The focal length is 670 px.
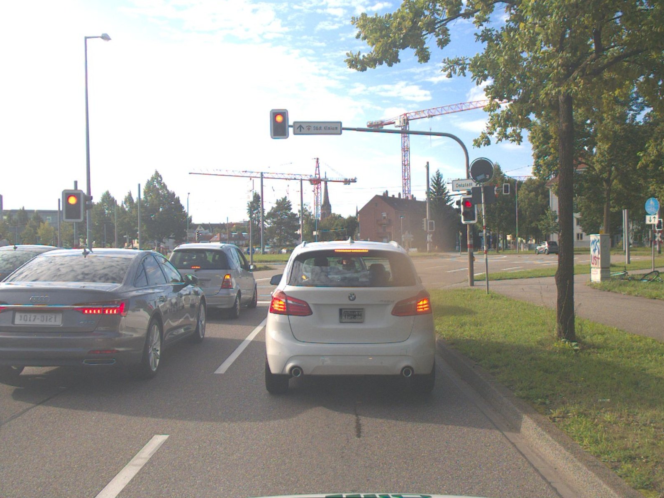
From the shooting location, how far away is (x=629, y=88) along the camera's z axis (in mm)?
10560

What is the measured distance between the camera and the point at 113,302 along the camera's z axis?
7079 mm

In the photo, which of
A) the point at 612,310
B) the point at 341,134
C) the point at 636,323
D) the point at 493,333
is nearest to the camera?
the point at 493,333

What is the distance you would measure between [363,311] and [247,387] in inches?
63.1

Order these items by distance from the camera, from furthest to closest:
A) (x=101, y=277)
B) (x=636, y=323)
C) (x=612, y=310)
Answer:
(x=612, y=310) → (x=636, y=323) → (x=101, y=277)

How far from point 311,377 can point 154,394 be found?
1.77m

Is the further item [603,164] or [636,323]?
[603,164]

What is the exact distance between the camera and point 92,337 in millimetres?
6951

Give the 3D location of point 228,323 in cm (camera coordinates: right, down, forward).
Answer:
(-206, 141, 1345)

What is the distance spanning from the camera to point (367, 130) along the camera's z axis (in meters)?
24.3

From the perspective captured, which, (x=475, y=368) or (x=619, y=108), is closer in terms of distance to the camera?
(x=475, y=368)

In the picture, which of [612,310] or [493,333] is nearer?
[493,333]

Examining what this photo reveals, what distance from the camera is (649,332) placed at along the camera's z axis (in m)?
9.88

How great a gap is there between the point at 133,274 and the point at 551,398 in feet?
15.5

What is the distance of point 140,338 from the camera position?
23.9ft

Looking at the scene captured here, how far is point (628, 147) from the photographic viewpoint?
30.2 metres

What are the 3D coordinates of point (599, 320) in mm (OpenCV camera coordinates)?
(4580, 1170, 11423)

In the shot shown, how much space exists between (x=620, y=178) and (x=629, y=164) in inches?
68.6

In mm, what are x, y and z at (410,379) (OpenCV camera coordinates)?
(887, 1408, 7583)

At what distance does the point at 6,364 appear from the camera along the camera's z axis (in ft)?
22.7

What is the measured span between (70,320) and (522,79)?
640 centimetres

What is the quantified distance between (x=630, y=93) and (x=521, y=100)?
1.79 metres

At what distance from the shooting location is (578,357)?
7.91 m
